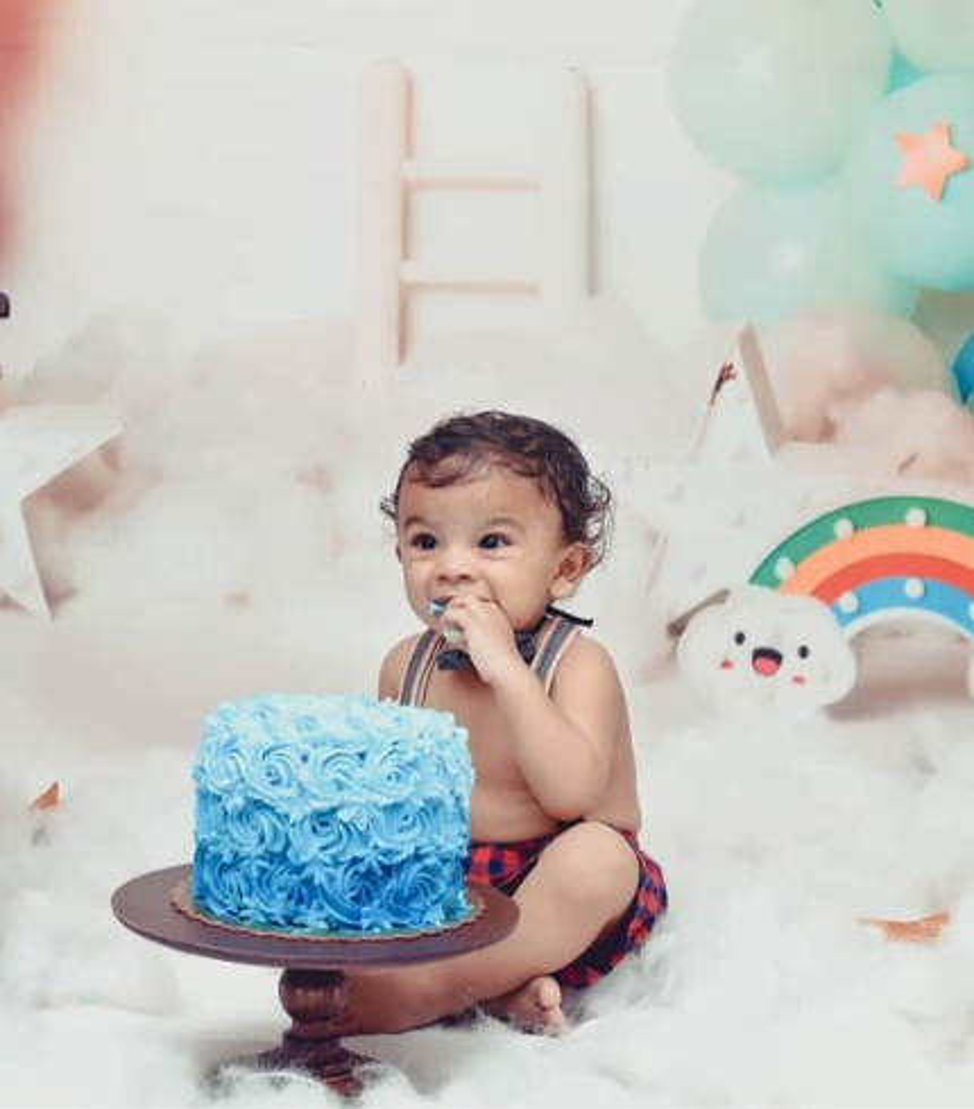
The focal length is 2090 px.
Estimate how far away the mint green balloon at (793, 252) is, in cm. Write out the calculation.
Edge pixels: (701, 303), (916, 290)
Physical size ≈ 27.4 cm
Apparent size = √((916 - 701)² + (303 - 290)²) = 215 px
Depth = focal length · physical size / apparent size = 2090 · 27.4 / 215 = 266.4 cm
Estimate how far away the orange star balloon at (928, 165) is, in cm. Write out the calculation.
Edge pixels: (937, 120), (937, 202)
Physical size ≈ 9.9 cm
Apparent size = 202 - 120 = 82 px
Depth = focal length · physical size / apparent size = 2090 · 9.9 / 82 = 252.3 cm
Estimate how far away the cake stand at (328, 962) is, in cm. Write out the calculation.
Edge pixels: (110, 898), (515, 926)
Physical size ≈ 31.0 cm
Apparent size = √((515 - 110)² + (926 - 898)²) = 406 px
Depth = focal length · physical size / apparent size = 2090 · 31.0 / 406 = 159.6 cm
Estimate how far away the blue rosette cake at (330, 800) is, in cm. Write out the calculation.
Edge pixels: (193, 815), (469, 815)
Physical size ≈ 21.1 cm
Apparent size = 469 - 193 = 276 px
Depth = focal length · physical size / apparent size = 2090 · 21.1 / 276 = 159.8 cm
